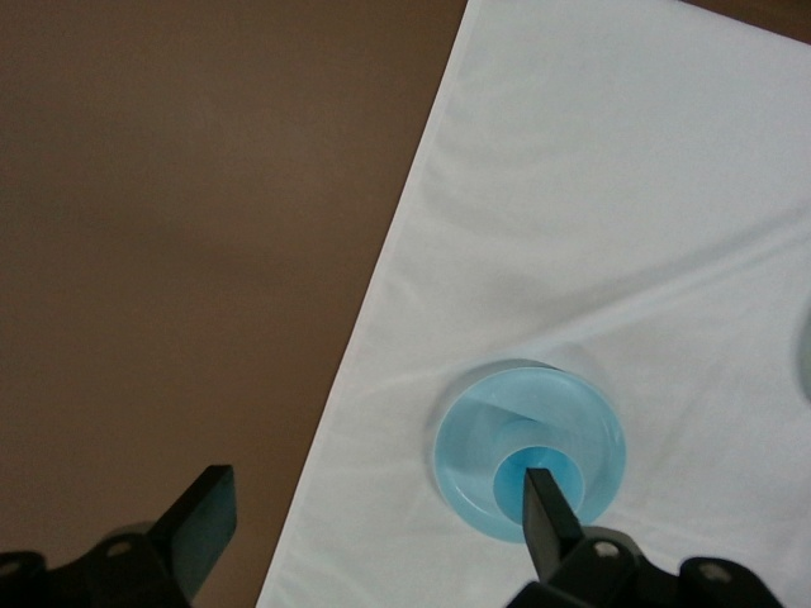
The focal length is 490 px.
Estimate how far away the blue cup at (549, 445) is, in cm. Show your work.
Physical size ≈ 18.9 cm
Edges: (435, 477), (620, 426)
Size in pixels = √((620 − 435)² + (477 − 426)²) = 192 px
Depth = focal length × physical size ÷ size in pixels = 490 × 18.9 ÷ 192 = 48.2 cm
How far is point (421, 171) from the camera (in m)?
0.453
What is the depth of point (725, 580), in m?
0.093
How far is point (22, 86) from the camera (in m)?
0.463
